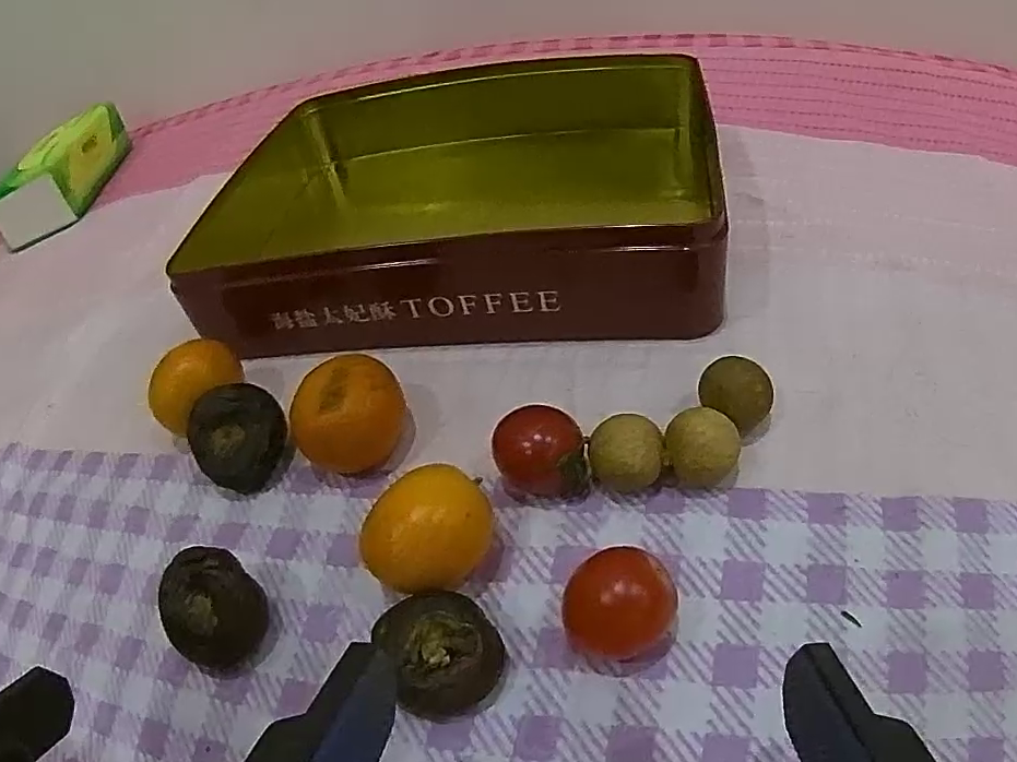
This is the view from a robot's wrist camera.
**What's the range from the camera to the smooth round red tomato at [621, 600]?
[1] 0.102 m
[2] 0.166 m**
[2]

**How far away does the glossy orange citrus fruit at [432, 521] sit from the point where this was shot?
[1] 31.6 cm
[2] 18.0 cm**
[2]

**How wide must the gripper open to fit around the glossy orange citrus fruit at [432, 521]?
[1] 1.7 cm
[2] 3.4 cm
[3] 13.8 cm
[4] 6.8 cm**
[2]

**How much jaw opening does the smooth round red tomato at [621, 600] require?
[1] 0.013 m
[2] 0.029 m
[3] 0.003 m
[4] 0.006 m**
[2]

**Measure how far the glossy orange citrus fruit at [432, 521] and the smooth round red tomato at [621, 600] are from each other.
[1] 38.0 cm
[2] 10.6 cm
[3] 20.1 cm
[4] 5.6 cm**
[4]

